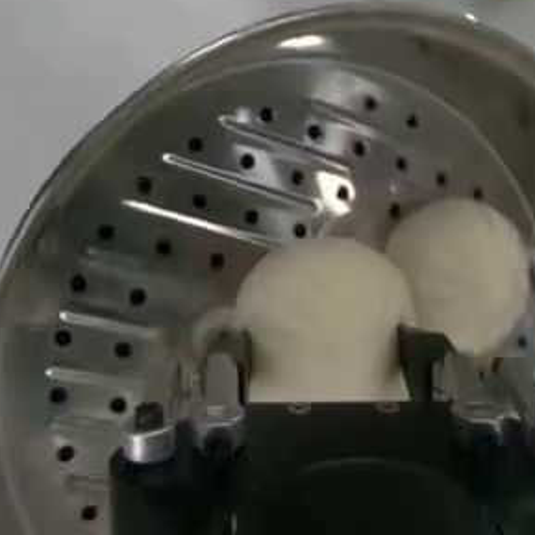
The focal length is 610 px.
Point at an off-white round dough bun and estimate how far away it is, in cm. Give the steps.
Location: (454, 247)
Edge pixels: (433, 202), (499, 343)
Span in pixels = sqrt((499 - 433)^2 + (343 - 202)^2) = 156 px
Real span: about 7.1 cm
Depth = focal length * real span / span in pixels = 610 * 7.1 / 156 = 27.8 cm
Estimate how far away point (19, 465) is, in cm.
23.4
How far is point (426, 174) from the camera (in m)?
0.307
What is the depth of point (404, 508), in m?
0.125
